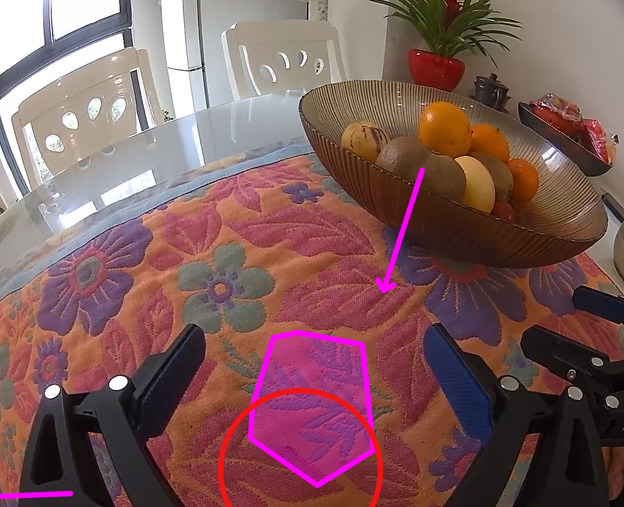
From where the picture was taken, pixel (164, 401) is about seven centimetres away.
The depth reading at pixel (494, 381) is seven centimetres.
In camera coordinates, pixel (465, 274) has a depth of sixteen centimetres.
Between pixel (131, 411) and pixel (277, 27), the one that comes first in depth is pixel (131, 411).
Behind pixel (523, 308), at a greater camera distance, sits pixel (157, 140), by twenty centimetres.
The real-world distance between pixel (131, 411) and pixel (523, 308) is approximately twenty-one centimetres.
